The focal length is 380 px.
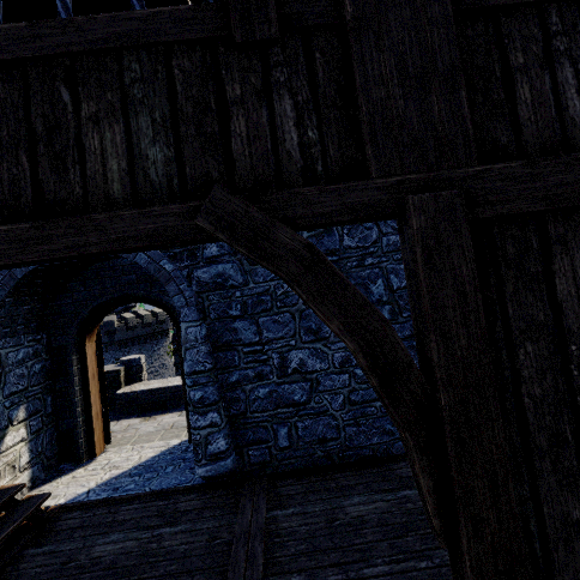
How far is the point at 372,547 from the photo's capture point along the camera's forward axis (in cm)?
420

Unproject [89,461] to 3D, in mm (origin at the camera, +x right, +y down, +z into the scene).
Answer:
(-3651, 3082, 7291)

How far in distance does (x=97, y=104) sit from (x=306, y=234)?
4426 millimetres

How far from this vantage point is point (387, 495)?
5.05 meters

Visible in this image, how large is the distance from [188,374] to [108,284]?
278 cm

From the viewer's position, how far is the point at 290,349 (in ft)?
19.4

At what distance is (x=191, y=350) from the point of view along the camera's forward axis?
5648 mm

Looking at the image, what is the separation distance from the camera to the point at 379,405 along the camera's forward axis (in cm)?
597

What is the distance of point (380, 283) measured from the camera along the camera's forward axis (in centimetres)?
593

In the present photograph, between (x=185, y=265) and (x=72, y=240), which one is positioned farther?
(x=185, y=265)

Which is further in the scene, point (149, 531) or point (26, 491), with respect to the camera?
point (26, 491)

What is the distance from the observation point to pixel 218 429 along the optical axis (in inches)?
224

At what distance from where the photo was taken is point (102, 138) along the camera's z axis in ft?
5.27

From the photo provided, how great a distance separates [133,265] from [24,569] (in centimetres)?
441

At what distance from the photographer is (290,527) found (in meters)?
4.68

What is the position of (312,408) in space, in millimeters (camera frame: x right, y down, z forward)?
(330, 1739, 5953)

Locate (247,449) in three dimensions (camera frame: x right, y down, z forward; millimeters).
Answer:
(-633, 2338, 5941)

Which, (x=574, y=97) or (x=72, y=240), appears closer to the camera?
(x=72, y=240)

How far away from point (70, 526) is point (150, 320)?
166 ft

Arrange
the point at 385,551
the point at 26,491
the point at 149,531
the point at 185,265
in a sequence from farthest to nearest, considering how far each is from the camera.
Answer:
the point at 26,491 > the point at 185,265 > the point at 149,531 > the point at 385,551

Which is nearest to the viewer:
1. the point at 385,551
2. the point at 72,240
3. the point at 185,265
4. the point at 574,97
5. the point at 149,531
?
the point at 72,240

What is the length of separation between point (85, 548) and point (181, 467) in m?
1.82

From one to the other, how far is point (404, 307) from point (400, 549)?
3036 mm
